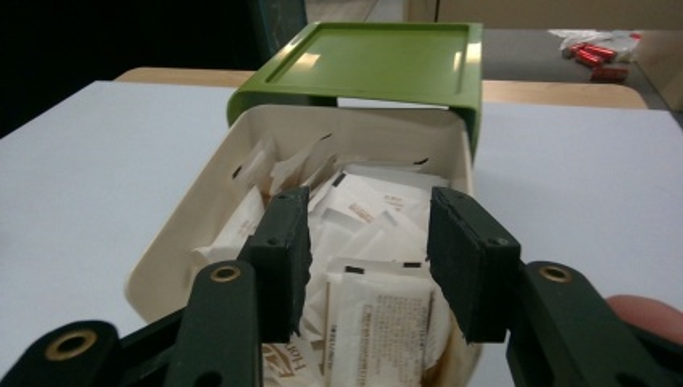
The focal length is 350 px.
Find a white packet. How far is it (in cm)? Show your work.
Location: (382, 310)
Endpoints: (336, 328), (426, 337)
Apparent size = sqrt((426 - 336)^2 + (337 - 328)^2) = 90 px
Actual size: about 4.4 cm
Distance = focal length * actual size / apparent size = 350 * 4.4 / 90 = 17.1 cm
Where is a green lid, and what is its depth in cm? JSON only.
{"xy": [401, 62], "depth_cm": 22.5}
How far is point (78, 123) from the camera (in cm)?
48.0
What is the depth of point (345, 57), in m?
0.238
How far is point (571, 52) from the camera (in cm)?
192.3
